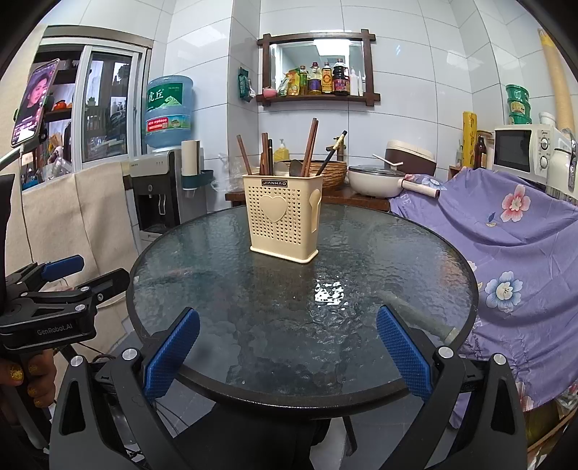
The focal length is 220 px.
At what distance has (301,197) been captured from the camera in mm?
355

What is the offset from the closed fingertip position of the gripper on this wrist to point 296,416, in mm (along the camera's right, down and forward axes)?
(6, 120, 28)

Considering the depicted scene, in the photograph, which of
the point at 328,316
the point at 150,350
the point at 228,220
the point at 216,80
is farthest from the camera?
the point at 216,80

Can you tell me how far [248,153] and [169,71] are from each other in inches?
31.41

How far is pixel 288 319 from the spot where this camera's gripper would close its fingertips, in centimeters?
15.5

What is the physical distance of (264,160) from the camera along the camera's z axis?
0.432 meters

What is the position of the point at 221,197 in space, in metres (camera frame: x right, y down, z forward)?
(-0.368, -0.256, 1.160)

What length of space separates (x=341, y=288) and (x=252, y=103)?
4.342 ft

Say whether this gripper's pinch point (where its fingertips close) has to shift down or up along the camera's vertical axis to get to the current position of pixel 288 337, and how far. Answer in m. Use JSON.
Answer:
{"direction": "down", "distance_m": 0.073}

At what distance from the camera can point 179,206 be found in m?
0.971

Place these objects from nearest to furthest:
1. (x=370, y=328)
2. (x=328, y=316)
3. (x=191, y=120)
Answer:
1. (x=370, y=328)
2. (x=328, y=316)
3. (x=191, y=120)

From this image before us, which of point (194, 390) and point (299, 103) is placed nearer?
point (194, 390)

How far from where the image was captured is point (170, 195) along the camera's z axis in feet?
2.996

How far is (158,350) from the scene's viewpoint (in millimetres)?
72

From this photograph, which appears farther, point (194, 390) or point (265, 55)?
point (265, 55)

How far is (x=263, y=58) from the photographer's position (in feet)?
3.592

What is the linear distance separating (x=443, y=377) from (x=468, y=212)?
0.929 metres

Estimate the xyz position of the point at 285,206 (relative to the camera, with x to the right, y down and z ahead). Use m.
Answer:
(-0.006, -0.064, 0.376)

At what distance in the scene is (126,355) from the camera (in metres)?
0.063

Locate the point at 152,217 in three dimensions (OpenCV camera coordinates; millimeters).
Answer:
(-731, -141, 1030)

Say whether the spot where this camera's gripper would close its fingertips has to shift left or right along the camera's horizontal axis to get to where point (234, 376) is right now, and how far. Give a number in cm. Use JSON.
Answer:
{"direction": "left", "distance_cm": 5.6}

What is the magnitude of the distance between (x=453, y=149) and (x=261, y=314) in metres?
1.519

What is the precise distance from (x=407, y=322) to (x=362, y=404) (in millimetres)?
139

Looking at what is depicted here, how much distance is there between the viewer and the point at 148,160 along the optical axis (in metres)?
0.854

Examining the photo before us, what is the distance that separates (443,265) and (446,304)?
145 mm

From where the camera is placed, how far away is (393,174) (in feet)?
2.860
